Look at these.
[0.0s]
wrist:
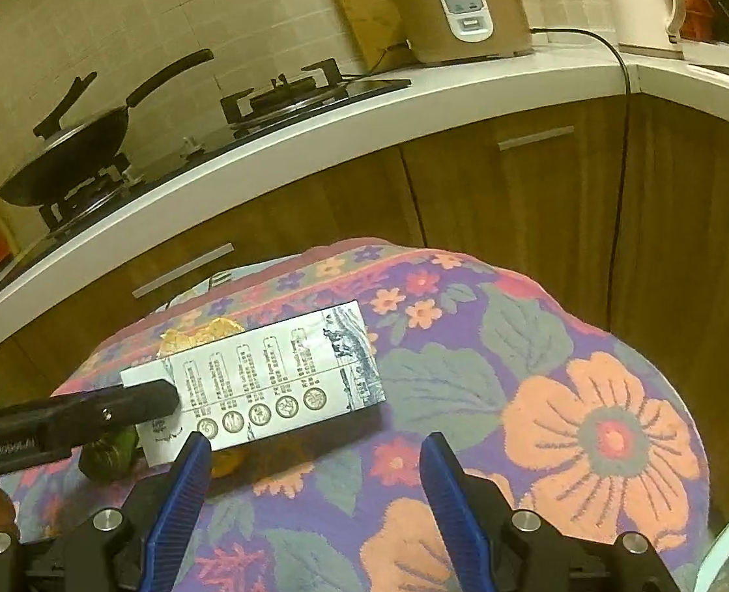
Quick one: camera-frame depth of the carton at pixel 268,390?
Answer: 18.6 cm
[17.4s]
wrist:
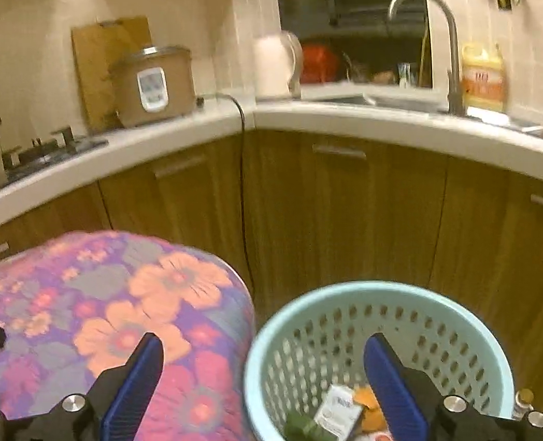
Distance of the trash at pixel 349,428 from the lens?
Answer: 33.5 cm
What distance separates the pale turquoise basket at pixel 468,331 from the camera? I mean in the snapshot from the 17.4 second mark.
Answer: 30.0 cm
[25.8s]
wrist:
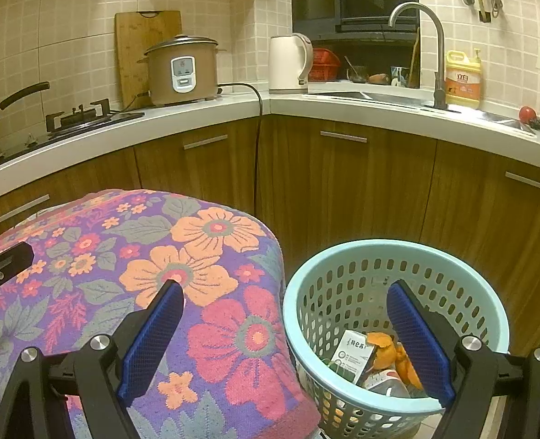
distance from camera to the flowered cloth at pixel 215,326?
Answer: 21.1 cm
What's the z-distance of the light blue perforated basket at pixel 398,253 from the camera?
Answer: 38.9 cm
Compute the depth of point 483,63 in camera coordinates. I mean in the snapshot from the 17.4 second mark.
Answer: 75.4 cm
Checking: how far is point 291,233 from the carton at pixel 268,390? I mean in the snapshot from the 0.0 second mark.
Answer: 32.3 cm
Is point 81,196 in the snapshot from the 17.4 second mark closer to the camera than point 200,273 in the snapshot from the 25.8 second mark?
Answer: no
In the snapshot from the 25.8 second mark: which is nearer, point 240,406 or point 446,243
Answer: point 240,406
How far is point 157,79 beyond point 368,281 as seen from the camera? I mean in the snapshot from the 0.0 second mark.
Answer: 23.0 cm
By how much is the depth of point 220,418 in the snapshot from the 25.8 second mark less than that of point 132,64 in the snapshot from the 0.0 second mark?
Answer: 59.8 cm
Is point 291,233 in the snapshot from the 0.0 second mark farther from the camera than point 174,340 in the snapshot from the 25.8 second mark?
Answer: yes
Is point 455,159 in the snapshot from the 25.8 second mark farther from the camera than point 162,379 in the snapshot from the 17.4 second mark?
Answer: yes
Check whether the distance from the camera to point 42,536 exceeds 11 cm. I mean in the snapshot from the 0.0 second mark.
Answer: yes
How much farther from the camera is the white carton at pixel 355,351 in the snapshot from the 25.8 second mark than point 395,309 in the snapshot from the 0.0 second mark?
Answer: 8.3 cm
